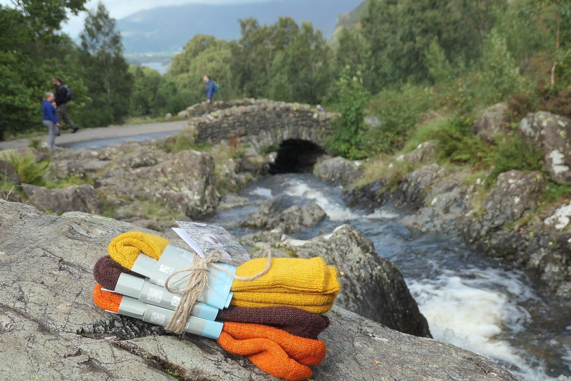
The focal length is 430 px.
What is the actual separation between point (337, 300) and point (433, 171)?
7.75 metres

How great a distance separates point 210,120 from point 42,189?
10752 mm

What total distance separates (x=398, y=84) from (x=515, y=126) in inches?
671

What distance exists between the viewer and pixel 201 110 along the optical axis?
20.3 metres

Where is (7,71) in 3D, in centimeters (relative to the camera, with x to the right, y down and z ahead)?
(-909, -390, 1412)

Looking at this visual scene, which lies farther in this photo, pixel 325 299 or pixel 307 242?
pixel 307 242

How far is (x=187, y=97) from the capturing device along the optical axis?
34.3 meters

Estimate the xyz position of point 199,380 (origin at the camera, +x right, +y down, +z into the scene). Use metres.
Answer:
(-0.39, 0.86, 1.95)

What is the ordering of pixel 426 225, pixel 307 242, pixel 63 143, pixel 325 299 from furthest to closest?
pixel 63 143
pixel 426 225
pixel 307 242
pixel 325 299

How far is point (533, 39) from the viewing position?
19.2 m

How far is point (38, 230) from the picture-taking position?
3088mm

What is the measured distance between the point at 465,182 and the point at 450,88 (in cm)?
825

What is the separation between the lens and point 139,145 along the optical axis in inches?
543

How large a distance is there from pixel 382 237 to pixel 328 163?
789 centimetres

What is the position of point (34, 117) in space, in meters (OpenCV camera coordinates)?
(-9.22, -2.69, 15.85)

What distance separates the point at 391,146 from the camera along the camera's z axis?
15250 millimetres

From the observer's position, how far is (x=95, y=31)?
25688mm

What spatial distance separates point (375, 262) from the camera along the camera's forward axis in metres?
4.72

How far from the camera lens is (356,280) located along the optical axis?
4477mm

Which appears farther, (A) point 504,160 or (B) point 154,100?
(B) point 154,100

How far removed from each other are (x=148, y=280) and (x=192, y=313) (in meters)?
0.27

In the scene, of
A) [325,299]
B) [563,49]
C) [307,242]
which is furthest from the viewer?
[563,49]

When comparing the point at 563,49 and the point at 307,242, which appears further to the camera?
the point at 563,49
